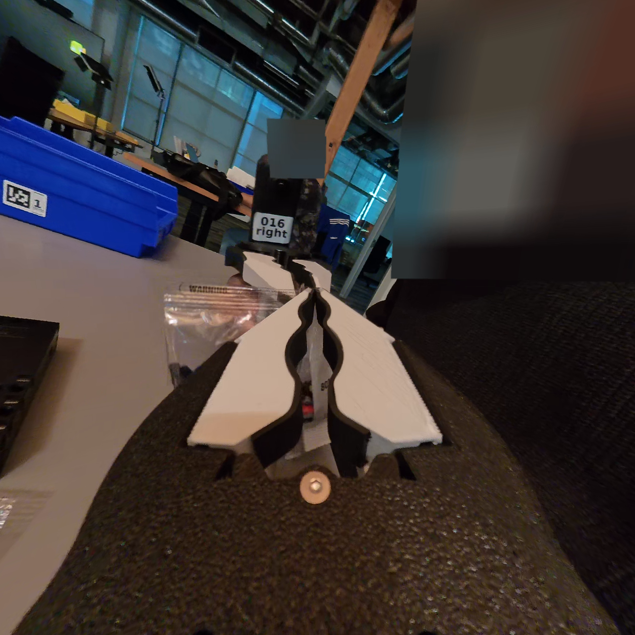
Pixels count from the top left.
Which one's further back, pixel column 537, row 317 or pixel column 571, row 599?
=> Of pixel column 537, row 317 and pixel column 571, row 599, the camera is farther from pixel column 537, row 317.
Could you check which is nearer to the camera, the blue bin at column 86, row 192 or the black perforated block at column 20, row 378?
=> Of the blue bin at column 86, row 192 and the black perforated block at column 20, row 378, nearest the camera position is the black perforated block.
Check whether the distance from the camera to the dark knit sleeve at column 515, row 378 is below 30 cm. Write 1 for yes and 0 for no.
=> 1
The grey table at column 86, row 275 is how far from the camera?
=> From the lens, the grey table at column 86, row 275 is about 30.7 cm away.
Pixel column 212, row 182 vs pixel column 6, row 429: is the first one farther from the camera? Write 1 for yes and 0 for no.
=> 1
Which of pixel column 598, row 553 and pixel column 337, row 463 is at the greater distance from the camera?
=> Comparing how far pixel column 598, row 553 and pixel column 337, row 463 are from the camera, the farther is pixel column 337, row 463.
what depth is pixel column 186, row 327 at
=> The depth of pixel column 186, row 327 is 13.1 cm.
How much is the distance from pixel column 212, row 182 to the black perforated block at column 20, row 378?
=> From pixel column 212, row 182 to the black perforated block at column 20, row 378 it is 159.9 cm.
